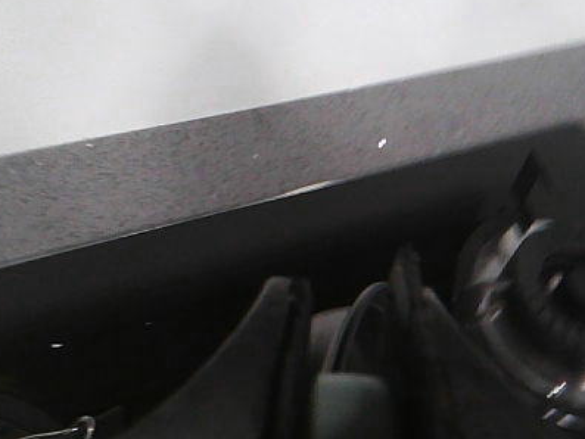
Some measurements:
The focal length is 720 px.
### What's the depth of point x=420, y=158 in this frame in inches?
24.2 inches.

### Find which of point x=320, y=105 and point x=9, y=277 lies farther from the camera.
Point x=320, y=105.

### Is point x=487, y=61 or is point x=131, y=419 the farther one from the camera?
Point x=487, y=61.

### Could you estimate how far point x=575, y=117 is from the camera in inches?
26.4 inches.

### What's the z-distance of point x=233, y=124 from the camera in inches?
24.1 inches.

